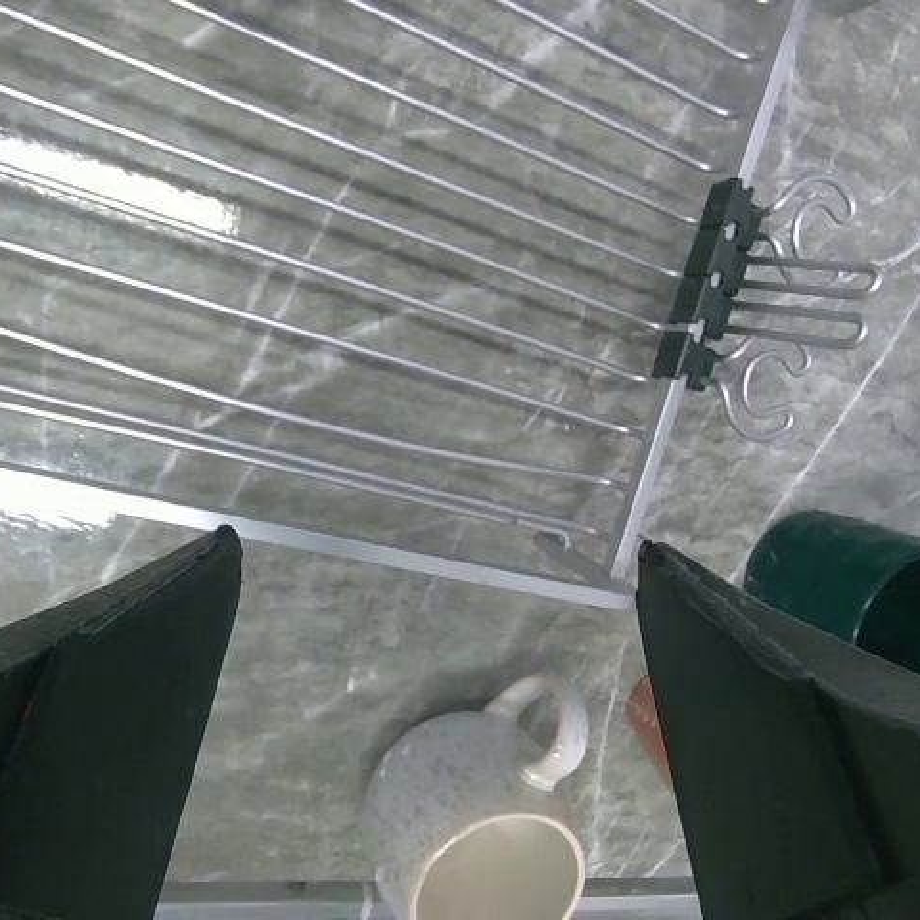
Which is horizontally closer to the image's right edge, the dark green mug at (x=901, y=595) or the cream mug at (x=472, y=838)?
the dark green mug
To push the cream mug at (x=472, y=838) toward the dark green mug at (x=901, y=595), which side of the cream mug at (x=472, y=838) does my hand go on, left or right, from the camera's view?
left
